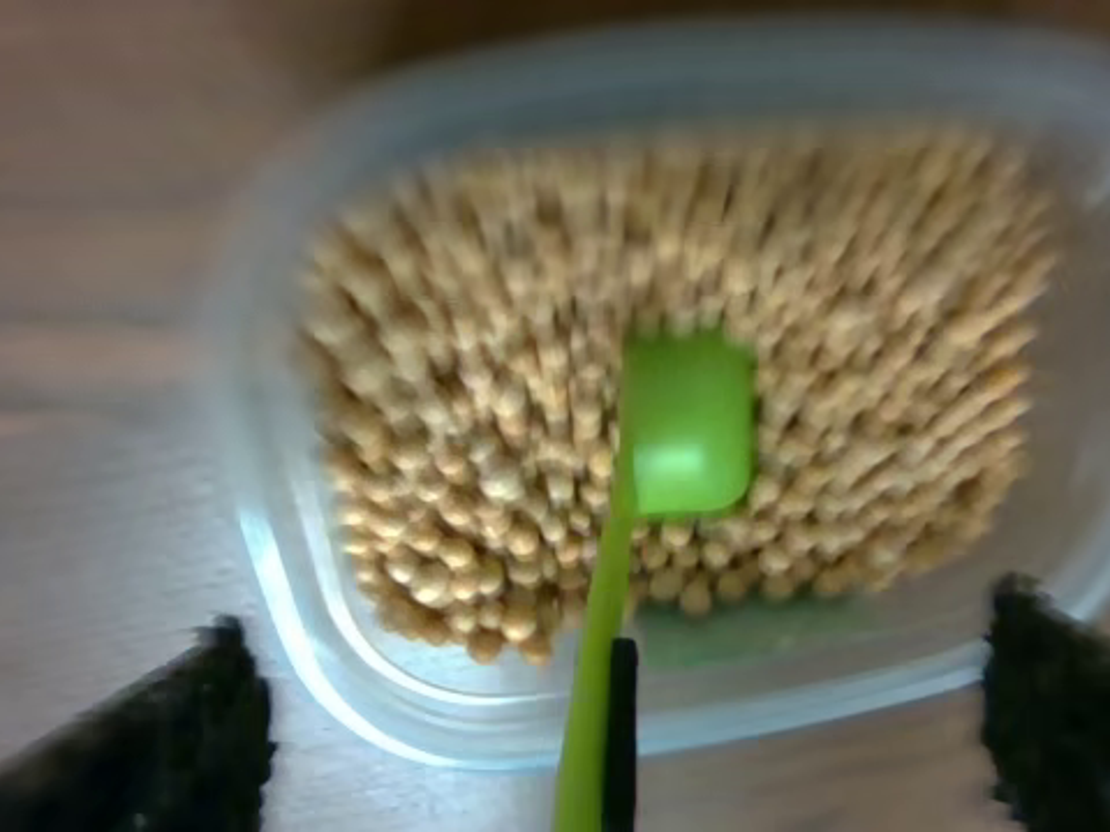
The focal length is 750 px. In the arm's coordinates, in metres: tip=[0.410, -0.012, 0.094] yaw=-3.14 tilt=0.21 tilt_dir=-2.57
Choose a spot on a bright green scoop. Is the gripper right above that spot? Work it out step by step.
Bright green scoop: pixel (685, 465)
Going straight down, the gripper lands at: (558, 518)
Offset right in the picture ≈ 0.024 m
Offset up in the picture ≈ 0.009 m
Picture right, in the arm's axes = (cos(yaw), sin(yaw)) = (cos(-3.14), sin(-3.14)) = (-1.000, -0.002)
Picture up, in the arm's axes = (-sin(yaw), cos(yaw)) = (0.002, -1.000)
Move = offset right × picture right + offset up × picture up = 0.024 × (-1.000, -0.002) + 0.009 × (0.002, -1.000) = (-0.024, -0.009) m
Target = tip + move = (0.410, -0.012) + (-0.024, -0.009) = (0.386, -0.021) m
Distance to move = √((-0.024)² + (-0.009)²) = 0.026 m
Lined up (within 0.02 m)? 0.026 ≥ 0.02, so no
